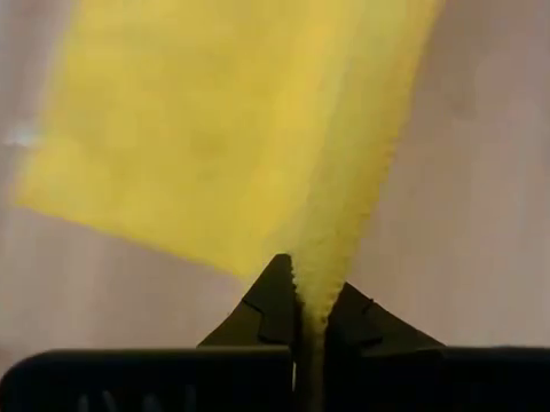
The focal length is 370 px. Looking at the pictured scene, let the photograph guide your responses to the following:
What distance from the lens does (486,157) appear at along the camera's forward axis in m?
0.256

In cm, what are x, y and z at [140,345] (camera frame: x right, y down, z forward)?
(-10.1, 10.4, 27.0)

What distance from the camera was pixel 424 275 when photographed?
0.256 m

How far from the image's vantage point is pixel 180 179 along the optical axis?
0.895 ft

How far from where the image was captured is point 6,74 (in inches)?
11.44

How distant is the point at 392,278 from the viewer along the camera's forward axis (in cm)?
25.7

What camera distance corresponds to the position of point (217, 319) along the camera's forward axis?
0.266 metres

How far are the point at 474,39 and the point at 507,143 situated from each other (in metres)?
0.075

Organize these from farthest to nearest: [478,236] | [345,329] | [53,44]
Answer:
[53,44] → [478,236] → [345,329]

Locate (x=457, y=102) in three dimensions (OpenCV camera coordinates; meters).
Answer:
(0.124, -0.071, 0.259)

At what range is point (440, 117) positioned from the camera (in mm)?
260

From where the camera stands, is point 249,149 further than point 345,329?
Yes

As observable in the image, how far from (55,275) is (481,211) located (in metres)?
0.314

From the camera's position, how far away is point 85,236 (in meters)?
0.278

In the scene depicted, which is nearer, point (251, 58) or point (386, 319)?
point (386, 319)

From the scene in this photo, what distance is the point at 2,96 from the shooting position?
0.290 meters

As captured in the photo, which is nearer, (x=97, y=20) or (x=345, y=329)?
(x=345, y=329)

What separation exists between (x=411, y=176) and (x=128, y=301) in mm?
224

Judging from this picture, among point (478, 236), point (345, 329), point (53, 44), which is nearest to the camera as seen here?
point (345, 329)

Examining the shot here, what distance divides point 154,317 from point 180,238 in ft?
0.204

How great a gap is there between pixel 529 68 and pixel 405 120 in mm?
87

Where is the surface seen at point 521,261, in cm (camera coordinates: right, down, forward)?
(16.2, 3.7, 25.1)
